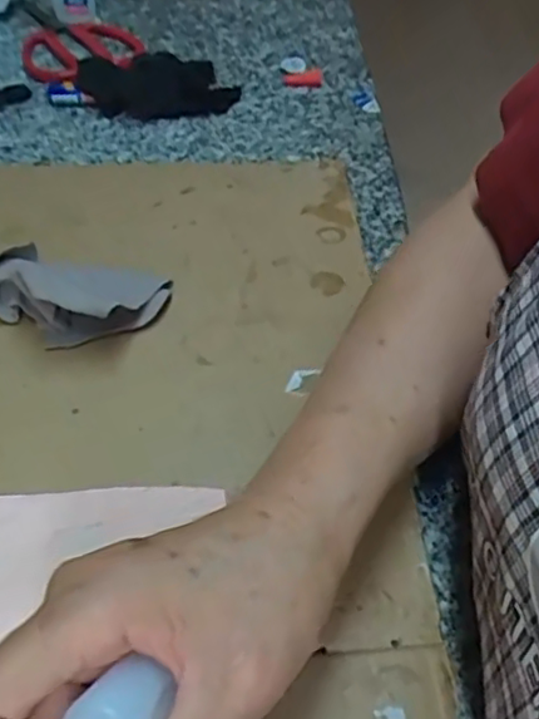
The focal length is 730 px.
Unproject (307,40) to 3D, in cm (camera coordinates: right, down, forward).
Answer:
(3.3, -27.5, 65.2)

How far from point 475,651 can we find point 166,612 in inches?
5.60

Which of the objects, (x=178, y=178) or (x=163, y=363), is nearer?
(x=163, y=363)

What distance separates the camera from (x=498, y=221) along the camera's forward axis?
12.89 inches

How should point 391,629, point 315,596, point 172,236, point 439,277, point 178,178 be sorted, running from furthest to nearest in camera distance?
point 178,178
point 172,236
point 439,277
point 391,629
point 315,596

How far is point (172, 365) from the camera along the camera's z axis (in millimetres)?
366

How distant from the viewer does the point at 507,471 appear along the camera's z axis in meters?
0.219

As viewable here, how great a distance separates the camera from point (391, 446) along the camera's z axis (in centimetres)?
26.8

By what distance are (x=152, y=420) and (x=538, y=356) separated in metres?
0.187

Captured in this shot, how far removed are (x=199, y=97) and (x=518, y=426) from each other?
0.415m

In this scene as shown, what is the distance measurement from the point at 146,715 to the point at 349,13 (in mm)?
651

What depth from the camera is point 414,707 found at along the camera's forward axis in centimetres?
25.6

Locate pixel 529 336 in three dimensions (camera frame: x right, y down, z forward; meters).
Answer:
(0.080, -0.007, 0.224)

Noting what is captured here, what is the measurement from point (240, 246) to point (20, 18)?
0.382 metres

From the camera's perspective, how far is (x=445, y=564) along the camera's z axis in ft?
1.001

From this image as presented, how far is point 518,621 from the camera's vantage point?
0.212m

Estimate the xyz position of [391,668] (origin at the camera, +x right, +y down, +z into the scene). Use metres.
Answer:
(0.046, 0.115, 0.267)

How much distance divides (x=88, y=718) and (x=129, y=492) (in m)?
0.140

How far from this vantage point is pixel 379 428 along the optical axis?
268mm

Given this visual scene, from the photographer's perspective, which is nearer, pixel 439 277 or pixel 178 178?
pixel 439 277

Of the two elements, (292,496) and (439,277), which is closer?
(292,496)

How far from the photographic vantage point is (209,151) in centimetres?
52.7

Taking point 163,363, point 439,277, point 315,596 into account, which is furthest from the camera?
point 163,363
